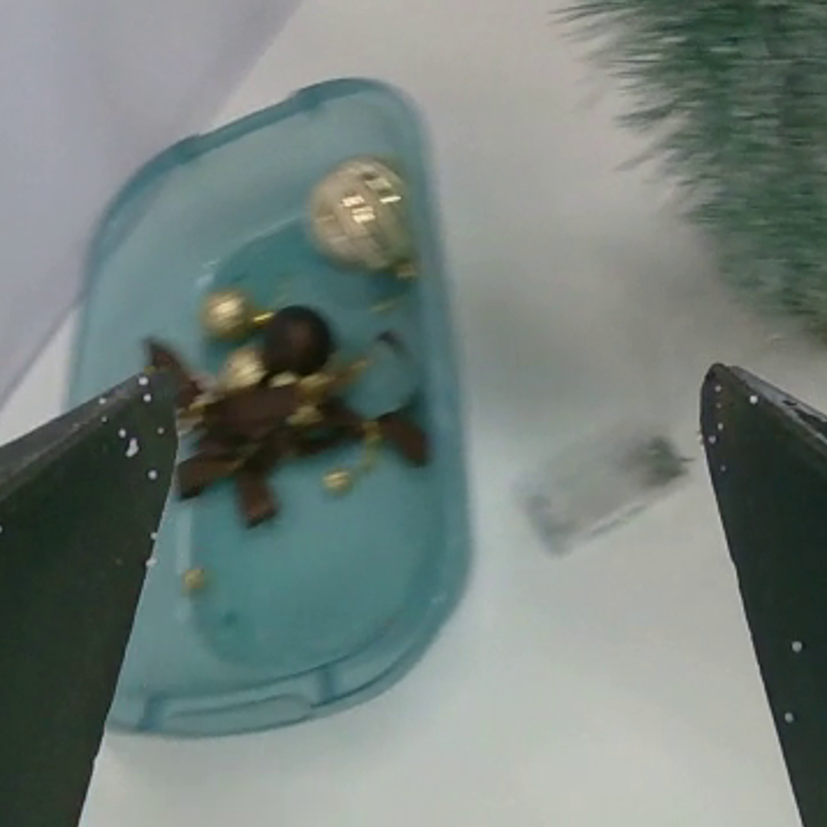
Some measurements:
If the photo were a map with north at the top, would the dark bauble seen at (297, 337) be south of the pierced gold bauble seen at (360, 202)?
yes
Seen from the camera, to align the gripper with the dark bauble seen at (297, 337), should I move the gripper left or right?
left
